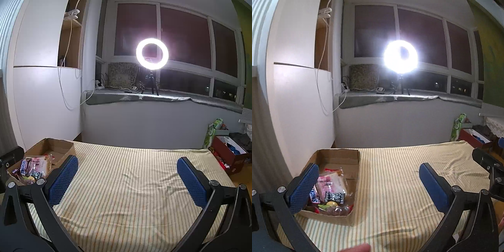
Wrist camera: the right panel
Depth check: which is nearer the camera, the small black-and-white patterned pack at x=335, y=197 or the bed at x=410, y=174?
the small black-and-white patterned pack

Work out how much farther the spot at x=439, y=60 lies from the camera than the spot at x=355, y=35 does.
0.23 m

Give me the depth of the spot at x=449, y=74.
1.54 m

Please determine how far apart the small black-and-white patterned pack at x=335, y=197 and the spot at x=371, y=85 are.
1.39 m

